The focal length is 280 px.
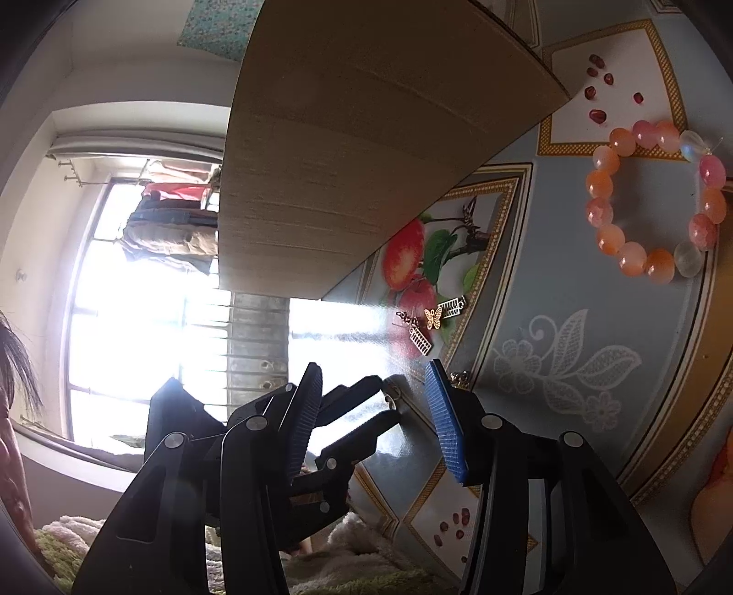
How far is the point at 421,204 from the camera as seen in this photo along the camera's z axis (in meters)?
0.15

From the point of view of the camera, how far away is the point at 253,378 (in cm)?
225.0

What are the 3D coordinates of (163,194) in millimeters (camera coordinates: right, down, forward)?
(-1714, -867, 1686)

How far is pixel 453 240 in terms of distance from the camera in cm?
13.3

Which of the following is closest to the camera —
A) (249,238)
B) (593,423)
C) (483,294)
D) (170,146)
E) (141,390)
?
(593,423)

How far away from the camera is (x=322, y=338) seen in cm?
29.1

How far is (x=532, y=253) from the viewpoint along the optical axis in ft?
0.31

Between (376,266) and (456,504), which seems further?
(376,266)

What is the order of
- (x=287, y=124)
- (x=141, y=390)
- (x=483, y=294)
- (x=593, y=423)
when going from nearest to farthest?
1. (x=593, y=423)
2. (x=287, y=124)
3. (x=483, y=294)
4. (x=141, y=390)

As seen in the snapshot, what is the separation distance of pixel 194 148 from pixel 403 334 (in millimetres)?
1950

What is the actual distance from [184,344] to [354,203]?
2441mm

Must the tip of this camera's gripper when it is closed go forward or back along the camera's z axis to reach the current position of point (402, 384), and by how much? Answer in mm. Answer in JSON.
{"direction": "forward", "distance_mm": 30}

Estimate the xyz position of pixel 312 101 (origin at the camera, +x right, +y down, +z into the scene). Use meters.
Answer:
(-0.022, -0.069, 0.078)

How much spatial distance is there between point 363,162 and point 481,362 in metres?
0.10

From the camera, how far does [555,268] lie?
84mm

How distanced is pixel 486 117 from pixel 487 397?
0.375 feet

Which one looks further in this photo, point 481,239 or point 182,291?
point 182,291

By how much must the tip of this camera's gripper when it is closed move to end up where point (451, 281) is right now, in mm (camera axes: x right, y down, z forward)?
(36, -46, 3)

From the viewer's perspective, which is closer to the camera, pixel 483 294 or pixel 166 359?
pixel 483 294

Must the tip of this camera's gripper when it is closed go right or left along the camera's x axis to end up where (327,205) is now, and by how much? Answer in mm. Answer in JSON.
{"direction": "left", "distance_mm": 26}

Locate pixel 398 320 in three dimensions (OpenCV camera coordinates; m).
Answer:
(0.014, 0.012, 0.170)

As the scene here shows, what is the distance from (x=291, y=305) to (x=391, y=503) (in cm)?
34.1

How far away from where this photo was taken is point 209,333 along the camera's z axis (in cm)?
210.5

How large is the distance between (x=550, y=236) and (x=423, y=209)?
3.19 inches

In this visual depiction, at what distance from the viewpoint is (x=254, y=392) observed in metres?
2.22

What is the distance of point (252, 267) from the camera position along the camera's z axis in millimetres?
206

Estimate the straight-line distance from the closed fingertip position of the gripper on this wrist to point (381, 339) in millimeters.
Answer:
57
